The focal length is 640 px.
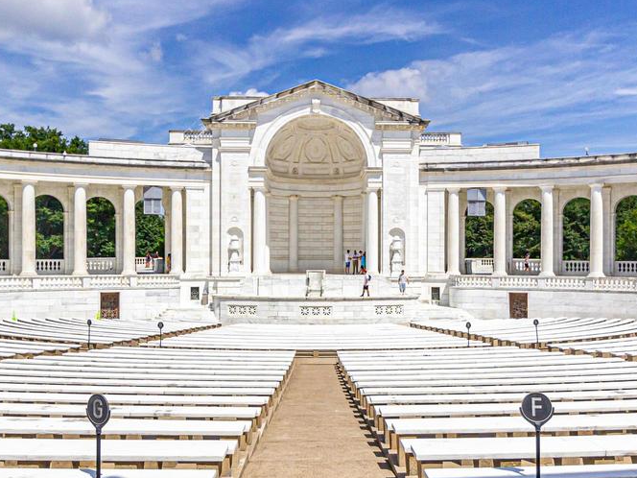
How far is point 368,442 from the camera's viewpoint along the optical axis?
482 inches

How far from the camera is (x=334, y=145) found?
189 feet

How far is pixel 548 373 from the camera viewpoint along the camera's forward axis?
51.2 ft

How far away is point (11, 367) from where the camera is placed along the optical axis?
16.8 m

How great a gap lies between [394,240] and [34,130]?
50592 mm

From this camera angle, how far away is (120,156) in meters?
56.9

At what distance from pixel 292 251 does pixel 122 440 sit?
51322mm

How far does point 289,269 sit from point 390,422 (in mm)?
51003

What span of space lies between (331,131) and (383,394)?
44.7m

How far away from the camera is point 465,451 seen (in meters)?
7.99

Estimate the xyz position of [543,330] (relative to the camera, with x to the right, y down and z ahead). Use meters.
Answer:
(11.16, 4.56, 31.61)

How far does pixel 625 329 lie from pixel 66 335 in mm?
25423

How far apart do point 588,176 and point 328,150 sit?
72.1 ft

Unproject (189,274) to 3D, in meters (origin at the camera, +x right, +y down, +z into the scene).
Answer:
(-10.43, 2.96, 52.18)

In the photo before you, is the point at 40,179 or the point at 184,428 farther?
the point at 40,179

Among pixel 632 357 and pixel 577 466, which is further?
pixel 632 357

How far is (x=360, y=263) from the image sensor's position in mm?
57293

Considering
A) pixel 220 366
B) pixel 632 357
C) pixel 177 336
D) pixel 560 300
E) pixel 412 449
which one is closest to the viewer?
pixel 412 449

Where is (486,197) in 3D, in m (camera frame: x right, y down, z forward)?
(14.80, -3.62, 56.26)

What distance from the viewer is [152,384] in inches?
540

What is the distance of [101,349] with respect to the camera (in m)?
23.4

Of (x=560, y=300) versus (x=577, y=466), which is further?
(x=560, y=300)

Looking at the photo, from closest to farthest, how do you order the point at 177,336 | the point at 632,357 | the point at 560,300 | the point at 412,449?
the point at 412,449 < the point at 632,357 < the point at 177,336 < the point at 560,300
